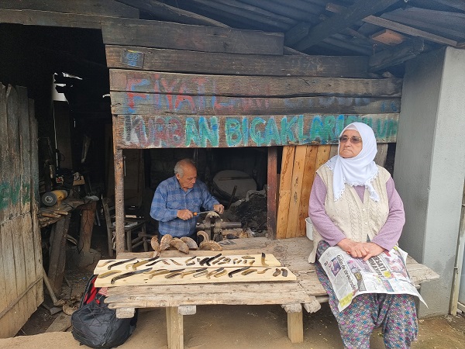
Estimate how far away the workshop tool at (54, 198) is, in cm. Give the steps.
Opposite edges: (41, 201), (67, 194)
Physical span parallel to the image plane ≈ 24.2 cm
Span in the image = √((67 − 41)² + (201 − 194)²) = 27 px
Focal length ≈ 320 px
Depth = focal length × physical span / span in the image = 320 × 24.2 / 27 = 286.8 cm
